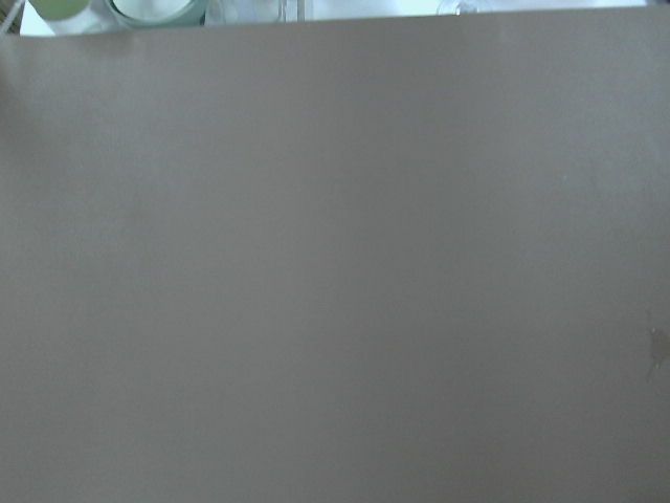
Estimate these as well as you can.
* **estimated depth of the spot at pixel <68, 82>:** 49.2 centimeters
* **farther-by the spot at pixel <118, 64> vs the spot at pixel <350, 484>:** 10.4 centimeters
* **measured depth of the spot at pixel <568, 268>:** 42.4 centimeters
* **depth of the spot at pixel <319, 420>:** 40.3 centimeters
* **the spot at pixel <215, 252> distance to camera:** 44.2 centimeters
